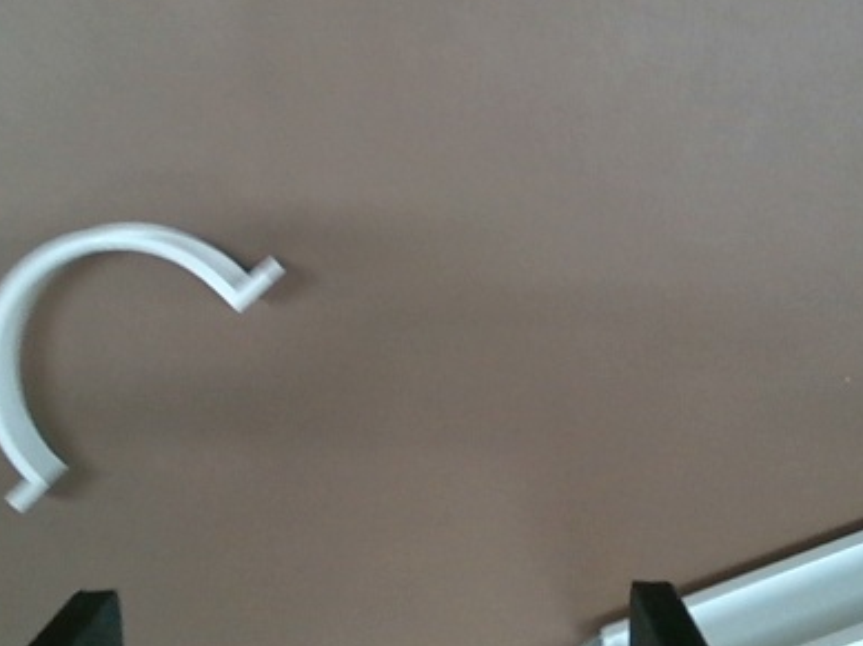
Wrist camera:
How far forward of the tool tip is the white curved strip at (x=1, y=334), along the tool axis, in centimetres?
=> ~28.7 cm
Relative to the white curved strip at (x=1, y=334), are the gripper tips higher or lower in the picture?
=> lower
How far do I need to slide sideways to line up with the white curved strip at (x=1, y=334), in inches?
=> 8.6 in left
